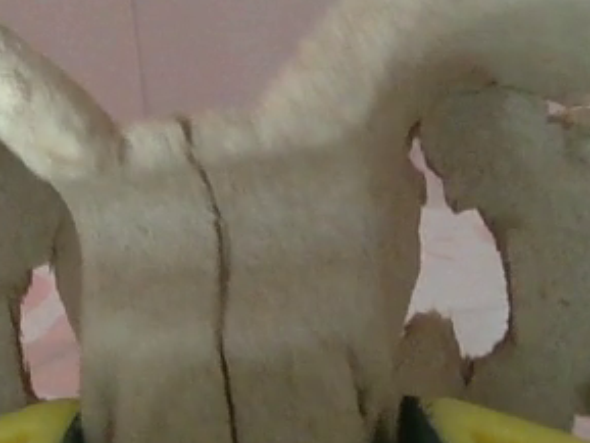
Operator: What is the depth value of the cardboard carrier near <576, 258>, in cm? Digits only.
Robot: 9.5
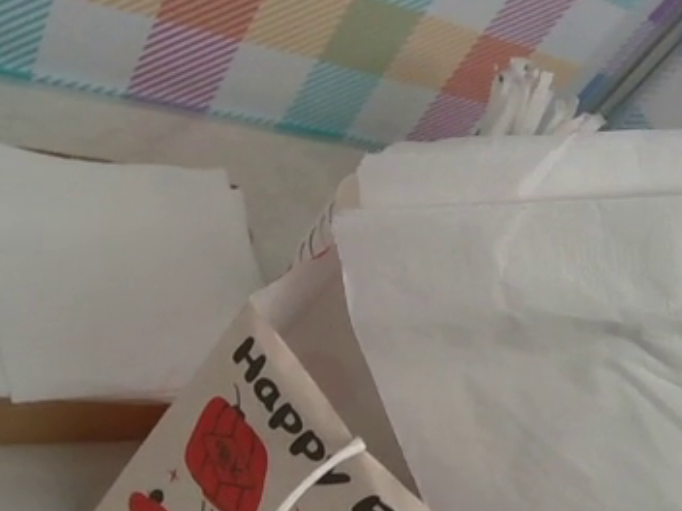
Operator: What is the depth value of the big white napkin near <613, 349>, in cm? Digits only.
Robot: 25.9
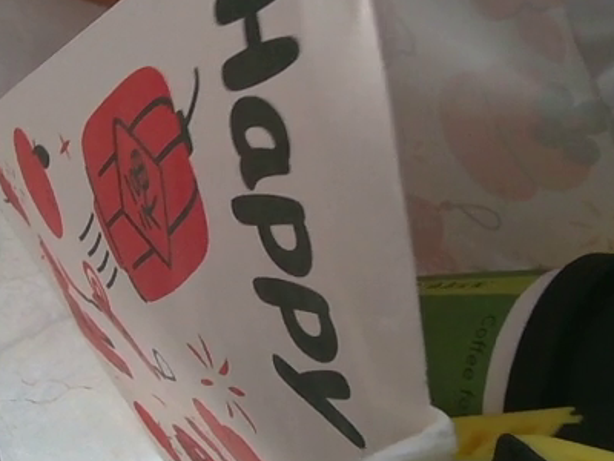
Operator: What is the depth value of pixel <43, 338>, in cm? Digits only.
Robot: 29.0
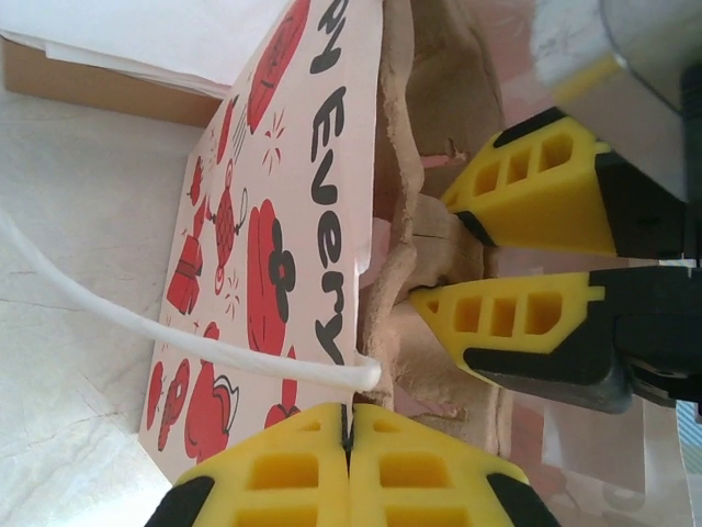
Operator: What is the depth value of pixel <148, 130>, in cm? Digits only.
Robot: 31.6
